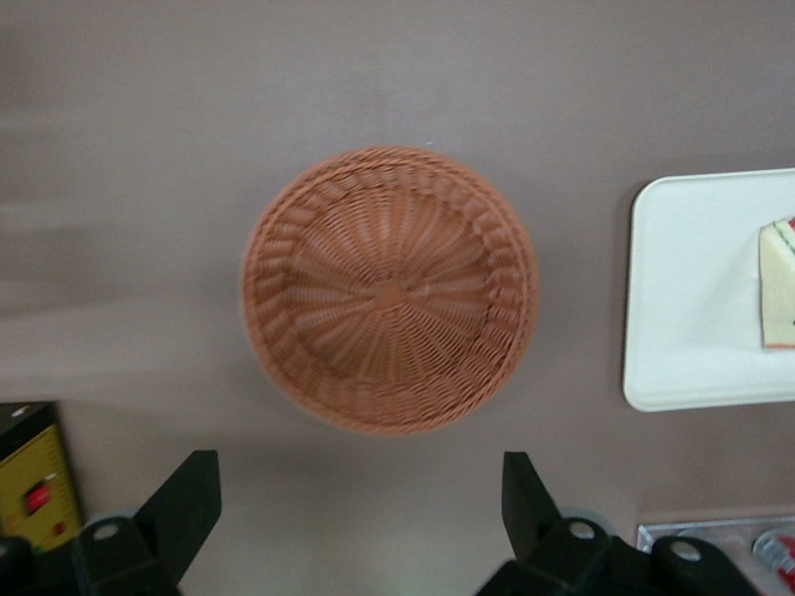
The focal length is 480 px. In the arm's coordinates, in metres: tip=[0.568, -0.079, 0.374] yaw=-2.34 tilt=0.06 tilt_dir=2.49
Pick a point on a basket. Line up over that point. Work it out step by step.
Basket: pixel (390, 270)
Spot straight below the gripper: (384, 278)
Offset right in the image ~ 0.007 m
Offset up in the image ~ 0.009 m
Image right, in the arm's axes = (cos(yaw), sin(yaw)) = (cos(-2.34), sin(-2.34)) = (-0.696, -0.718)
Image up, in the arm's axes = (-sin(yaw), cos(yaw)) = (0.718, -0.696)
Move = offset right * image right + offset up * image up = 0.007 * (-0.696, -0.718) + 0.009 * (0.718, -0.696) = (0.002, -0.011) m
Goal = tip + move = (0.568, -0.079) + (0.002, -0.011) = (0.570, -0.090) m
Length of the move = sqrt(0.002**2 + (-0.011)**2) = 0.011 m
Lined up before moving (within 0.02 m)? 0.011 < 0.02, so yes
